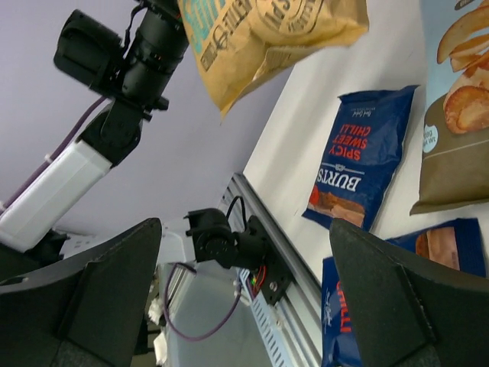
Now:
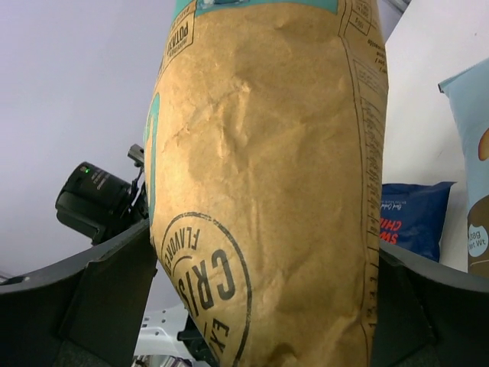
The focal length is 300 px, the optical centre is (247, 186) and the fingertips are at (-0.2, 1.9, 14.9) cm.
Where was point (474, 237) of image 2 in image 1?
[427, 135]
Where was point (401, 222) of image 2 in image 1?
[370, 127]
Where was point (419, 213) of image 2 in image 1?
[387, 118]
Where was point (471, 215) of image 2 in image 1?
[426, 116]
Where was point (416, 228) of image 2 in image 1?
[383, 132]
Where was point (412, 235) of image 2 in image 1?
[380, 138]
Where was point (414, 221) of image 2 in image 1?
[382, 125]
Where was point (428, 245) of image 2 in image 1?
[393, 146]
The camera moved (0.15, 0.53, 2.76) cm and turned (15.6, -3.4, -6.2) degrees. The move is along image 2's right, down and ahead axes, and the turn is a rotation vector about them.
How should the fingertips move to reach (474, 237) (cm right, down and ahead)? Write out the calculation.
Match in image 1: (427, 135)
Lens distortion: small
With the camera's turn undone = (427, 135) rotated by (-15.6, 3.4, 6.2) degrees = (452, 238)
Shift in x = 452 - 474 = -22 px
Pixels from centre = 452 - 247 = 205 px
Depth = (focal length · move right - pixels from centre · move ahead) / shift = (300 · 0.15 - 205 · 2.76) / (-22) = (45 - 565.8) / (-22) = -520.8 / (-22) = 23.7 cm
Right of the camera ≈ 18.2 cm
Down from the camera ≈ 4.1 cm
Offset = (right, down, depth) - fingertips = (18.2, 4.1, 23.7) - (-0.2, 1.9, 14.9) = (18.4, 2.2, 8.8) cm
Between the fingers? no
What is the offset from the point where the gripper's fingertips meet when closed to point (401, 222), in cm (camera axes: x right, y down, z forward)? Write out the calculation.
Match in image 1: (370, 127)
Lens distortion: small
With the camera's turn undone = (370, 127) rotated by (-15.6, 3.4, 6.2) degrees = (391, 224)
Shift in x = 391 - 401 = -10 px
Pixels from centre = 391 - 247 = 144 px
Depth = (focal length · move right - pixels from centre · move ahead) / shift = (300 · 0.15 - 144 · 2.76) / (-10) = (45 - 397.44) / (-10) = -352.44 / (-10) = 35.2 cm
Right of the camera = (x - centre x) · depth / focal length = (401 - 247) · 35.2 / 300 = 18.1 cm
Down from the camera = (y - centre y) · depth / focal length = (222 - 186) · 35.2 / 300 = 4.2 cm
Offset = (right, down, depth) - fingertips = (18.1, 4.2, 35.2) - (-0.2, 1.9, 14.9) = (18.3, 2.3, 20.3) cm
Between the fingers? no
